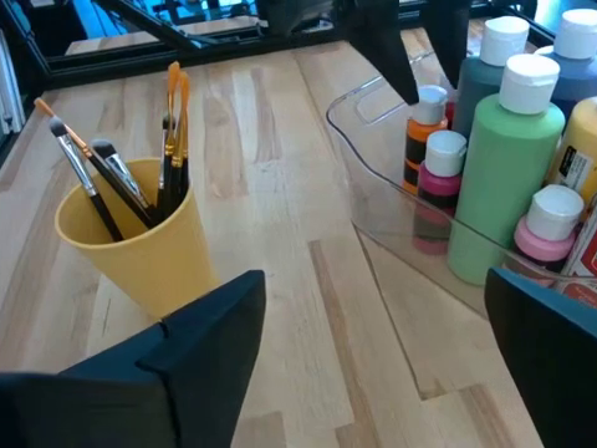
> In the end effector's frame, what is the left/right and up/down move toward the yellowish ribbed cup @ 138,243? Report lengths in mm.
left: 128 millimetres / down: 35 millimetres
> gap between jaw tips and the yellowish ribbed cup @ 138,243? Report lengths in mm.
174 millimetres
